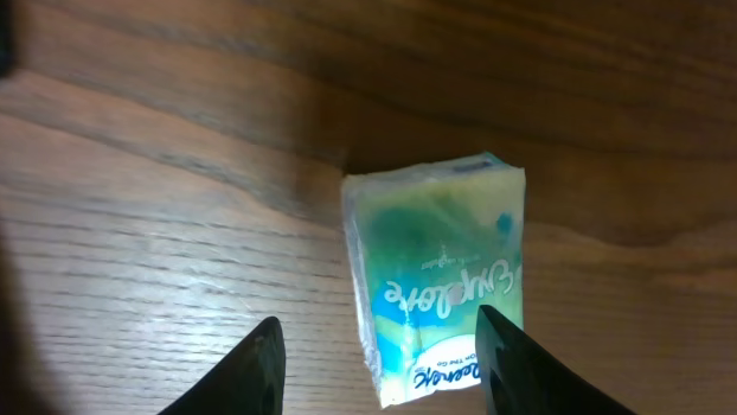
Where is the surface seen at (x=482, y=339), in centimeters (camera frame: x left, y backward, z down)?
(-2.7, -9.0, 3.1)

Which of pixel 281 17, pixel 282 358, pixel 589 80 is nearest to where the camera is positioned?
pixel 282 358

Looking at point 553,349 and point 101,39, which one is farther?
point 553,349

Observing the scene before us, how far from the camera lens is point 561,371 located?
2.52 inches

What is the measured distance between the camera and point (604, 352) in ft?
0.570

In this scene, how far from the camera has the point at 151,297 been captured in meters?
0.128

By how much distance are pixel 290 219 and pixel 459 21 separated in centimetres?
8.6

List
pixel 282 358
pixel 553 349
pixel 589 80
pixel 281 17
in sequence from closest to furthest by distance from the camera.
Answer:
1. pixel 282 358
2. pixel 281 17
3. pixel 589 80
4. pixel 553 349

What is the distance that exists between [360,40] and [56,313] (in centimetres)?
13.2

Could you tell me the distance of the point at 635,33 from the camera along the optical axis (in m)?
0.137

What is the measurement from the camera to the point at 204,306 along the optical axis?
0.133 meters

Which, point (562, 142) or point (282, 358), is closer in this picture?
point (282, 358)

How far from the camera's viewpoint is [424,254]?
111 mm

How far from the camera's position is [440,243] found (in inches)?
4.38

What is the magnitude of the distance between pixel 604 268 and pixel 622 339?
4.0 centimetres

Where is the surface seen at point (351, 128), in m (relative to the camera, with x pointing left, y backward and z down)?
(0.006, -0.127, -0.026)

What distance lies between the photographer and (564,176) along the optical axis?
14.7 centimetres

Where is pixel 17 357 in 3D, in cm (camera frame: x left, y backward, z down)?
(11.5, -12.5, 4.9)

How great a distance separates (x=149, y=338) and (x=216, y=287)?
0.096 feet

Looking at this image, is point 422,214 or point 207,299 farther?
point 207,299

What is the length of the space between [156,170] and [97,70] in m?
0.032

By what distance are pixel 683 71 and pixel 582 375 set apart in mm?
134

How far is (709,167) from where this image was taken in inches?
6.24
